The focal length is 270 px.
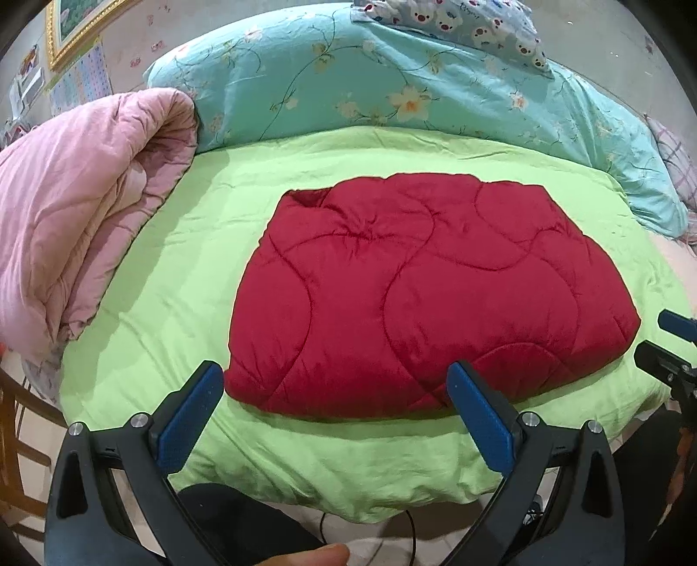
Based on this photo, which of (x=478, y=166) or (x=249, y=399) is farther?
(x=478, y=166)

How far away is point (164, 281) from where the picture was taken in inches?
14.86

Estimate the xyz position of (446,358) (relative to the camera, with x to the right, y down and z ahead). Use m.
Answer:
(0.084, 0.055, 0.188)

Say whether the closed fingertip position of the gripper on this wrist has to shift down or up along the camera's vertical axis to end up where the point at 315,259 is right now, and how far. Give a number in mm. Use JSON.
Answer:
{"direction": "up", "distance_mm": 60}

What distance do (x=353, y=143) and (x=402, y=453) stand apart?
2.012 feet

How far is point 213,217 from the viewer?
473 millimetres

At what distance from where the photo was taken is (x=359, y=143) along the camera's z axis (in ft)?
1.881

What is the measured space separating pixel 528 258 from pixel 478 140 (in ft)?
1.658

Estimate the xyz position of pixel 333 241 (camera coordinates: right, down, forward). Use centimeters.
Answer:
(-0.3, -4.4, 26.9)

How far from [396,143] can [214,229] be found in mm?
454

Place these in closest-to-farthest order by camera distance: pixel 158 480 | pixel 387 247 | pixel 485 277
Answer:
pixel 158 480 → pixel 485 277 → pixel 387 247

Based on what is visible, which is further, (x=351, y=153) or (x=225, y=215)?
(x=351, y=153)

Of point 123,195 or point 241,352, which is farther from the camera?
point 123,195

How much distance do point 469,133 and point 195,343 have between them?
74.6 centimetres

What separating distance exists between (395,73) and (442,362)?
0.605 m

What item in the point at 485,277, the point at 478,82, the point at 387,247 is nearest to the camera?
the point at 485,277

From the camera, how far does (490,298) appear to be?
0.655ft

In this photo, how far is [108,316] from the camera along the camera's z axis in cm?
33.0

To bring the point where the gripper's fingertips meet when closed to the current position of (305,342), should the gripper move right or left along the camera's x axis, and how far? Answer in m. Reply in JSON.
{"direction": "left", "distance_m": 0.024}

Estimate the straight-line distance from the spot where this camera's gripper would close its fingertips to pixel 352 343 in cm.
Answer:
7.3

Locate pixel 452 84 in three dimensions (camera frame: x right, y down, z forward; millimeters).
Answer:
(277, -481, 464)

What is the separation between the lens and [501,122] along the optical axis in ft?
1.672

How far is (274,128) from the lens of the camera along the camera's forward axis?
1.907ft

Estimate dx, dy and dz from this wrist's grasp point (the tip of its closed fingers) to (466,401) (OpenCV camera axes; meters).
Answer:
(0.050, 0.009, -0.044)

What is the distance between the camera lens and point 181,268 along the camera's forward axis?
39.3 centimetres

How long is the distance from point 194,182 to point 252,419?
575mm

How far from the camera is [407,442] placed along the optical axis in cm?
22.4
